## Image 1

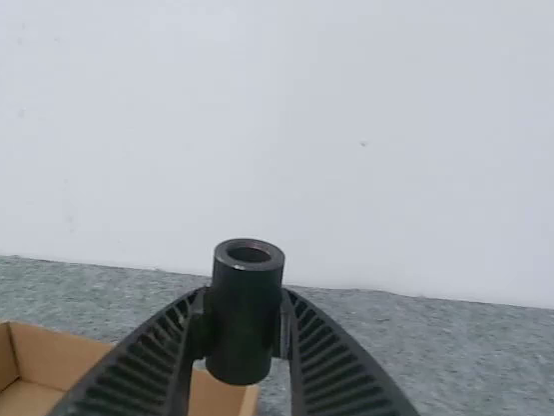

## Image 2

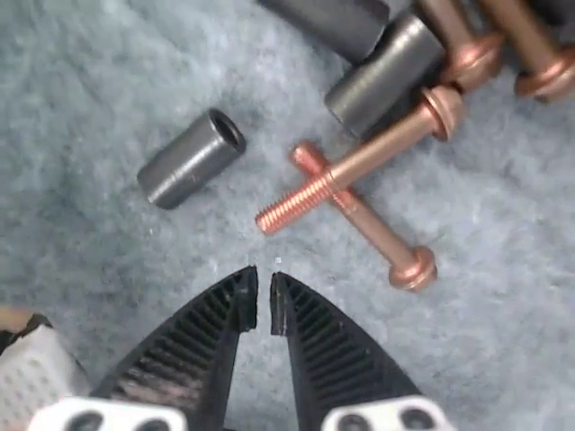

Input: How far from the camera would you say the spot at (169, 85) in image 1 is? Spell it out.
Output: Thirty-three centimetres.
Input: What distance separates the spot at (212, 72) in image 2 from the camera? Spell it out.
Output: Thirteen centimetres.
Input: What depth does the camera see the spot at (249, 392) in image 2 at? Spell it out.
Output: Twenty-one centimetres.
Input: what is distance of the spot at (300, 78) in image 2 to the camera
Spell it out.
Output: Thirteen centimetres.
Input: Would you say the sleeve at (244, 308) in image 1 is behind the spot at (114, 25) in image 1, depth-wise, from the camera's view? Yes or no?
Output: No.
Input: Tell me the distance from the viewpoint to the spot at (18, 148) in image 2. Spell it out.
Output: Fourteen centimetres.
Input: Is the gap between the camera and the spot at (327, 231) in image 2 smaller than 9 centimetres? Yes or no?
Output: No.
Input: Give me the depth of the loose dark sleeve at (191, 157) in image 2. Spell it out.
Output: Thirteen centimetres.
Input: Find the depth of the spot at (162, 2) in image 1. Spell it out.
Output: Thirty-one centimetres.
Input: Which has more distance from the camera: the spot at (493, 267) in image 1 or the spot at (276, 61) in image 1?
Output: The spot at (493, 267) in image 1.
